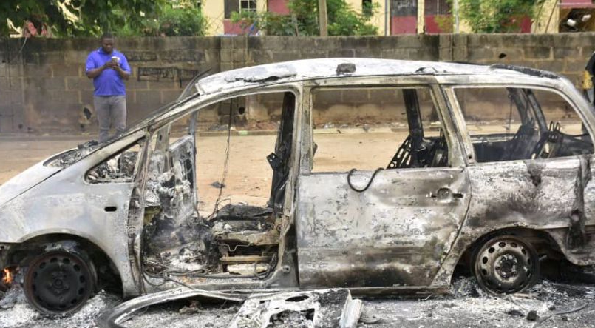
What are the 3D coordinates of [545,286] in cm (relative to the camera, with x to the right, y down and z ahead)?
(182, 90, 510)

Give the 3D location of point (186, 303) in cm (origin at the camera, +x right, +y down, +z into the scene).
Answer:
(-78, 98, 483)

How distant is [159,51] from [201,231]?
28.9 feet

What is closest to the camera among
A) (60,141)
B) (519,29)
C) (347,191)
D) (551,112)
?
(347,191)

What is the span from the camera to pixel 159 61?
43.8 feet

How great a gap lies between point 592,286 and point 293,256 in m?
2.33

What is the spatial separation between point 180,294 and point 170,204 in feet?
2.59

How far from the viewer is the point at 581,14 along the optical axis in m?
30.3

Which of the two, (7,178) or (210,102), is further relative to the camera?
(7,178)

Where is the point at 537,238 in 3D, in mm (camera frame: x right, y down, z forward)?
(1683, 523, 4858)

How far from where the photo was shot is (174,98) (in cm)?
1356

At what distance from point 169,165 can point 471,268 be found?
238cm

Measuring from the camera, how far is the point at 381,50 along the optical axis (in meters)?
13.5

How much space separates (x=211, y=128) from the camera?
13288 millimetres

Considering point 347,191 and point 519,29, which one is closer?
point 347,191

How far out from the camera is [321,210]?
4.58m

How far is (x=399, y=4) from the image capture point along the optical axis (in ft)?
107

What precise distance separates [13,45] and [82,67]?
131 centimetres

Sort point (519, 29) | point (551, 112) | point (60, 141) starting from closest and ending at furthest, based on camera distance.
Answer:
1. point (551, 112)
2. point (60, 141)
3. point (519, 29)

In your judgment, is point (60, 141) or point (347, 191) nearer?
point (347, 191)

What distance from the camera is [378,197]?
4.60 meters

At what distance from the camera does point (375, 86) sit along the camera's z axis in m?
4.74

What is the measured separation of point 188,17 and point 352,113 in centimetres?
644
